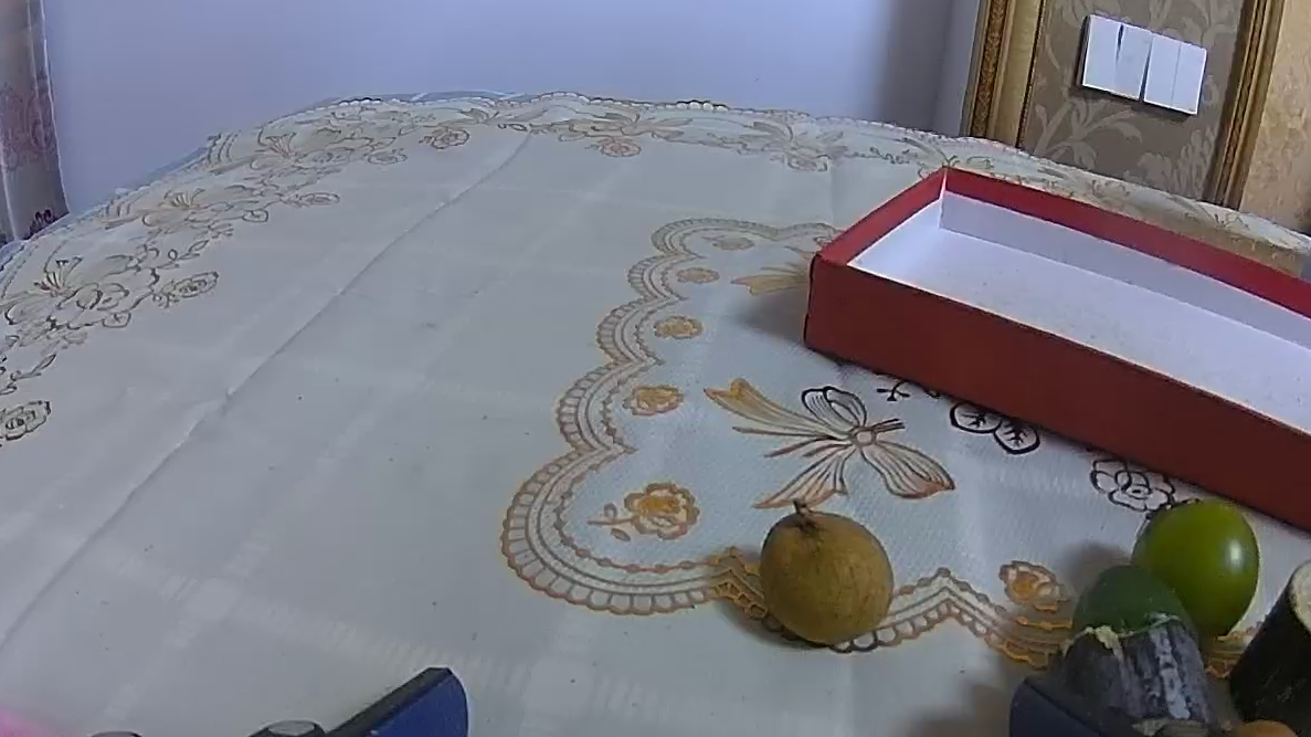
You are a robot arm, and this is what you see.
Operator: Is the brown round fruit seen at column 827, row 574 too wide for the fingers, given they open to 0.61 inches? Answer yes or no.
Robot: Yes.
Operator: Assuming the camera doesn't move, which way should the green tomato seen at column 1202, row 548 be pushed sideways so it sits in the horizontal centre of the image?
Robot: Left.
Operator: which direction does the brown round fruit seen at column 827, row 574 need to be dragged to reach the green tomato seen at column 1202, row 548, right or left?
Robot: Right.
